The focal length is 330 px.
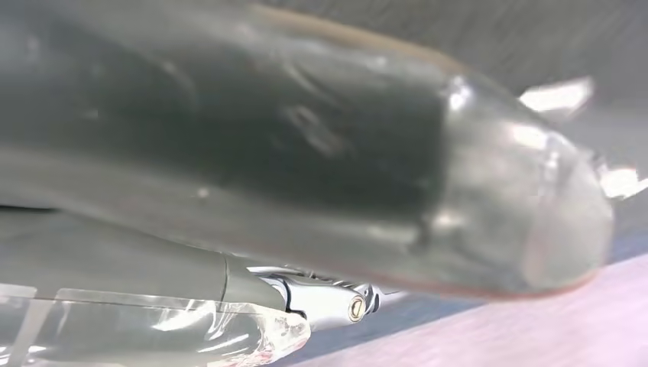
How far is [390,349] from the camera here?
117.9cm
